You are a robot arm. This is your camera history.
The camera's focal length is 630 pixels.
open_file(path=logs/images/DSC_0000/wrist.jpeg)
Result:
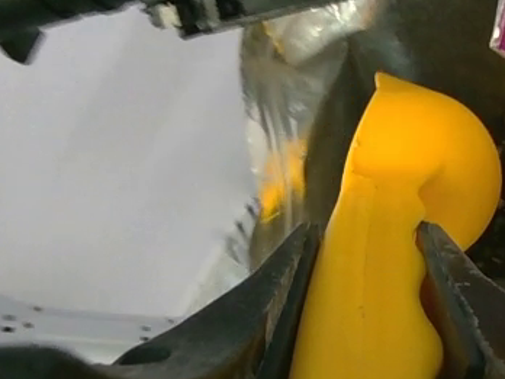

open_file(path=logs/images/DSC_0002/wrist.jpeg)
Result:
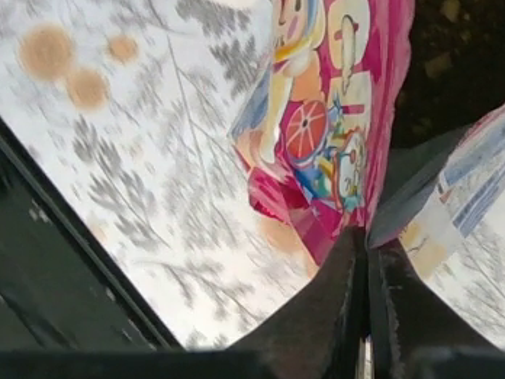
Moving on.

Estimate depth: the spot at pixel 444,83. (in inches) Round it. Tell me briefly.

About 16 inches from the camera.

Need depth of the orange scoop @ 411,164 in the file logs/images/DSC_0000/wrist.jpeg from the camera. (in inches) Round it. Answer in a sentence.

It's 7 inches away.

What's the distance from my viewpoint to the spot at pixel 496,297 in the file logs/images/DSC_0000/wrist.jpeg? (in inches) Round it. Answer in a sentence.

The depth is 4 inches.

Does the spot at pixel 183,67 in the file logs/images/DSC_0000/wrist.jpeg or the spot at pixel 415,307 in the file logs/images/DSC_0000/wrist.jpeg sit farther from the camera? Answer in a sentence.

The farther one is the spot at pixel 183,67 in the file logs/images/DSC_0000/wrist.jpeg.

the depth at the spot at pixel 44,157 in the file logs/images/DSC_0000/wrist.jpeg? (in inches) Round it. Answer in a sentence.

It's about 31 inches away.

